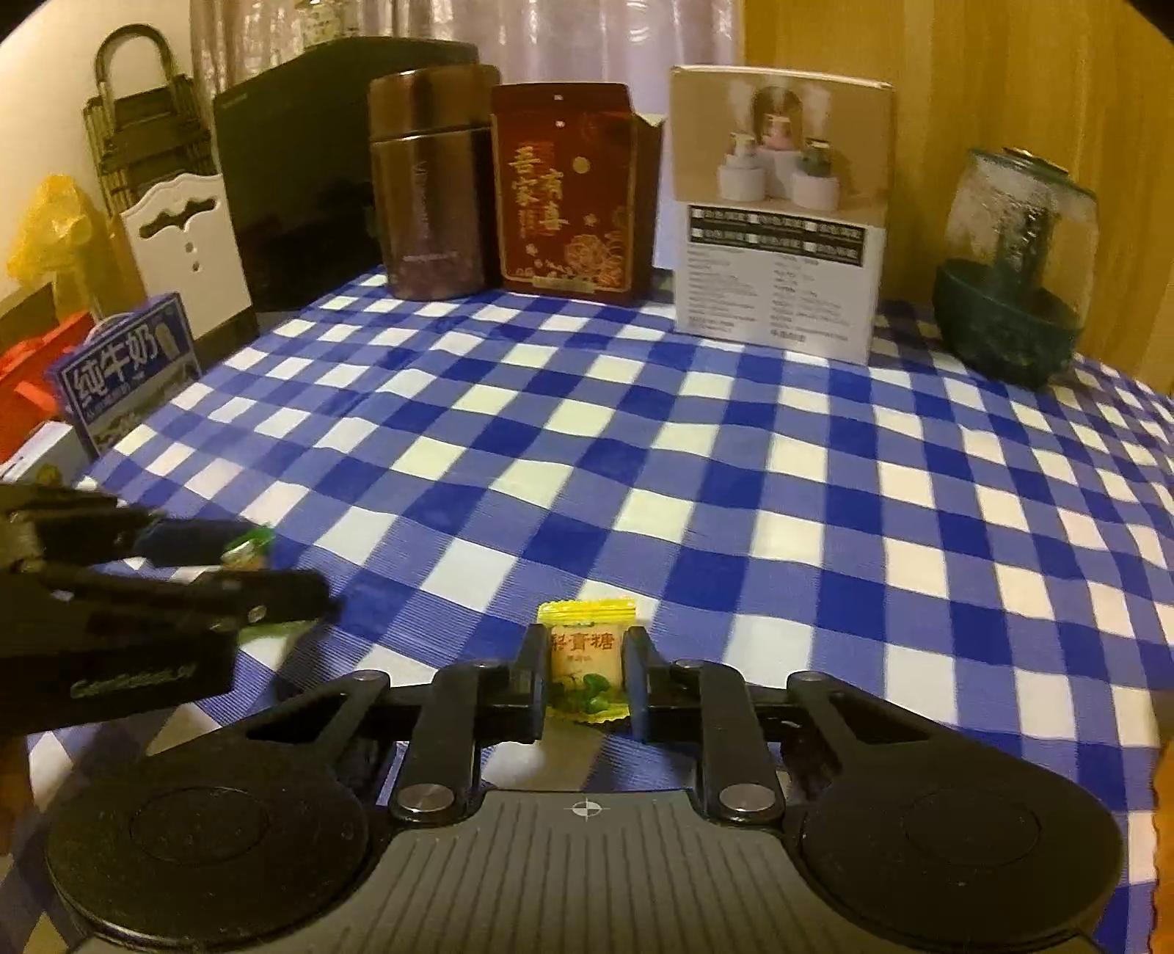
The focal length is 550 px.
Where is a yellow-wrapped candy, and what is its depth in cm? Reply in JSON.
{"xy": [588, 665], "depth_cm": 13.1}
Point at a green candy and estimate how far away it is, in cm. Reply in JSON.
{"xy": [246, 547], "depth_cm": 17.9}
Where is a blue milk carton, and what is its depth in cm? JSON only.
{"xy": [125, 371], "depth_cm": 54.0}
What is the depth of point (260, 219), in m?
0.62
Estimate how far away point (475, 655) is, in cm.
17.0
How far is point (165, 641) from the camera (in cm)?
9.0
